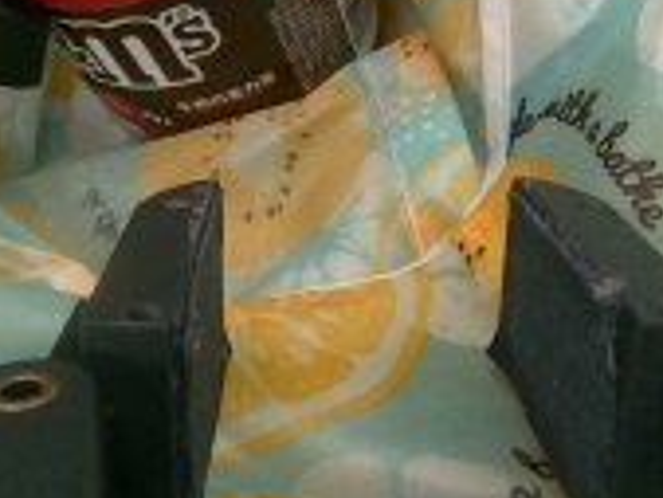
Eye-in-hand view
By my estimate, point (661,390) is 74 mm from the camera.
By my estimate, the printed cloth bag at (370,343) is 126 mm from the camera.
By my estimate, point (515,143) is 141 mm from the camera.
By my estimate, point (21,339) is 115 mm from the camera.
